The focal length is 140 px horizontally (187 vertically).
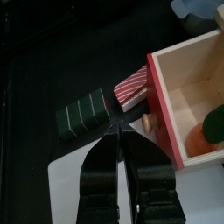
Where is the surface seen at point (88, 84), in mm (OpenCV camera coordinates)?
(-53, -45, 308)

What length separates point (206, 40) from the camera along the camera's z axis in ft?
0.573

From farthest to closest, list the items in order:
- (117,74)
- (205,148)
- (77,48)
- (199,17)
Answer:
(77,48) > (117,74) > (199,17) > (205,148)

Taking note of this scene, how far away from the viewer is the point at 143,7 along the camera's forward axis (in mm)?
364

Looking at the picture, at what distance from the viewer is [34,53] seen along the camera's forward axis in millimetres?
382

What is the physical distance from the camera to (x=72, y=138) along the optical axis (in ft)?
0.868

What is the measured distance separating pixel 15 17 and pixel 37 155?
40.6cm

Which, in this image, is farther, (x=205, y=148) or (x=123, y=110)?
(x=123, y=110)

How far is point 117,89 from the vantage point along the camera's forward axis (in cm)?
25.0

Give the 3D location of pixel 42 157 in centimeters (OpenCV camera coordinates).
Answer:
(-13.7, 6.8, 26.7)

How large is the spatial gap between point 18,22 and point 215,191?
23.99 inches

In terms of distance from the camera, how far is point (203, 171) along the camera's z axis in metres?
0.208

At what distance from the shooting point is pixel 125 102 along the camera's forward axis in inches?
9.82

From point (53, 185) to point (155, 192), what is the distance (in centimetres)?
22.4

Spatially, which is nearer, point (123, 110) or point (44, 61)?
point (123, 110)

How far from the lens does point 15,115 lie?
1.034 feet

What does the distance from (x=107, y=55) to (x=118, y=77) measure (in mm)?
59

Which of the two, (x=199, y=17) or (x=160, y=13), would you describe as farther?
(x=160, y=13)

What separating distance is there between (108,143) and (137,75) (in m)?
0.173

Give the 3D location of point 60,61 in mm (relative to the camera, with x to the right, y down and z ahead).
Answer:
(-133, -95, 350)

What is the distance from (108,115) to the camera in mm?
261

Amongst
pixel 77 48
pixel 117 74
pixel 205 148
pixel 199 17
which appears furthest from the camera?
pixel 77 48

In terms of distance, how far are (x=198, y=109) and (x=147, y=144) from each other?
0.187m
